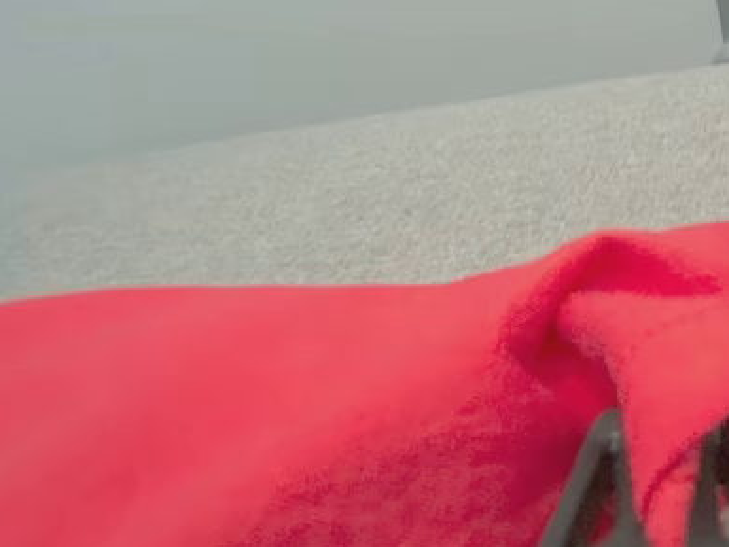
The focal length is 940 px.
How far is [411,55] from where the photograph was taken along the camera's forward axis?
720 mm

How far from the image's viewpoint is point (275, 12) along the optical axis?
2.425 feet

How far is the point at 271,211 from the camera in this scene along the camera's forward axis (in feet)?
1.208

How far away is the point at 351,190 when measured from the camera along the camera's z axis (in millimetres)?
360

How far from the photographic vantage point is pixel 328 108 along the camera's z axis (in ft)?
2.537

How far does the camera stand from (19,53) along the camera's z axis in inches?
33.32

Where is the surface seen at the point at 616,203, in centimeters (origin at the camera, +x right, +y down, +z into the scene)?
(7.6, -2.2, 28.3)

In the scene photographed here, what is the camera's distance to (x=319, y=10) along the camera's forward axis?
0.723 meters

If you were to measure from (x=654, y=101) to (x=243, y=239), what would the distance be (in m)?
0.156

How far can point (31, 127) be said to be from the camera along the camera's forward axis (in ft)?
2.935

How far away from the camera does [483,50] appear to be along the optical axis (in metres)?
0.693

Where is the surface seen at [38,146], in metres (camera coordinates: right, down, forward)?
(-0.264, -0.104, 0.904)

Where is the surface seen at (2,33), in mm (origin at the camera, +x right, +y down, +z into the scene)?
(-269, -183, 839)
